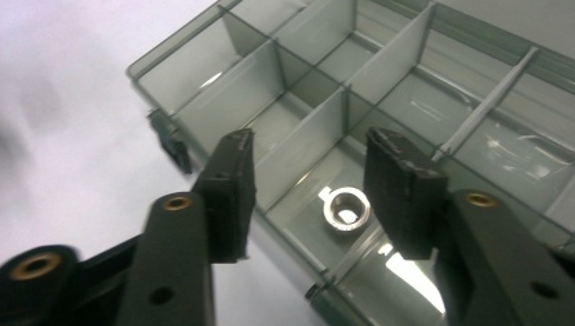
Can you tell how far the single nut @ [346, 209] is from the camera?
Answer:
14.6 centimeters
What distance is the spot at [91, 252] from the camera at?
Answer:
16.3 centimeters
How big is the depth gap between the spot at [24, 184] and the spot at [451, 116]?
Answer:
3.2 centimeters
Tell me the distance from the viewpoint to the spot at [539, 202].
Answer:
13.5 centimeters
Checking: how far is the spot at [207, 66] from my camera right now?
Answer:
19.2 centimeters
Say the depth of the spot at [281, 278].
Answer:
14.1 centimeters
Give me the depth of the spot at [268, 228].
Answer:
11.1 centimeters
